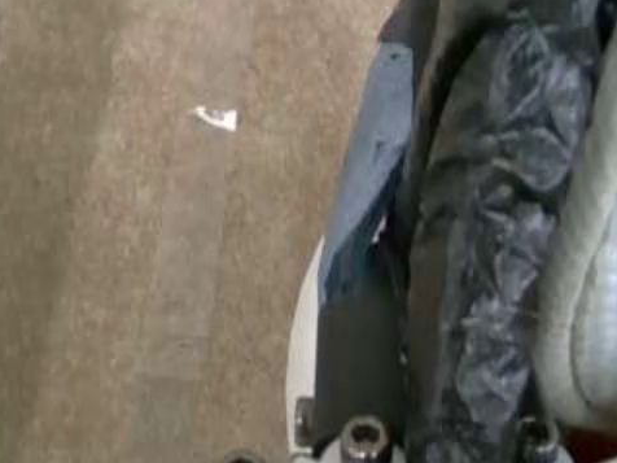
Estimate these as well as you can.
Query: how far apart the spot at pixel (236, 127) and the spot at pixel (9, 309)
[millimeters]
Result: About 205 mm
Query: Tell me the distance between the spot at pixel (86, 243) and the spot at pixel (208, 317). [millimeters]
Result: About 102 mm
Query: Depth estimate for the spot at pixel (9, 309), please. [millimeters]
Result: About 474 mm
Query: Distance of the spot at pixel (173, 350) relative to the spot at pixel (366, 12)? [millimeters]
Result: About 301 mm
Query: Compare the depth of the spot at pixel (208, 317) and the spot at pixel (366, 12). Which is farther?
Result: The spot at pixel (366, 12)
